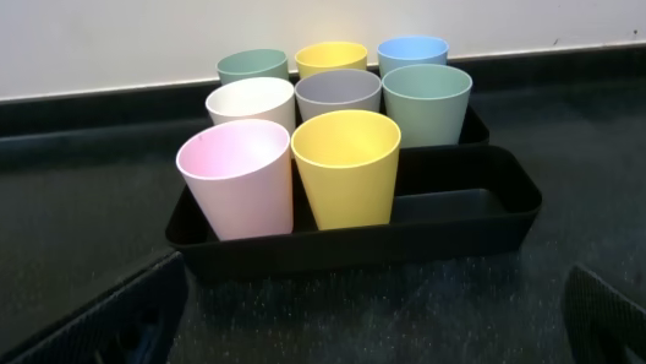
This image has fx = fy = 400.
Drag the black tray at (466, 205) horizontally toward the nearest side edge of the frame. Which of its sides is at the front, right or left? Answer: Right.
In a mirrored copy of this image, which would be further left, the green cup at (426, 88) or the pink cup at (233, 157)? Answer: The green cup.
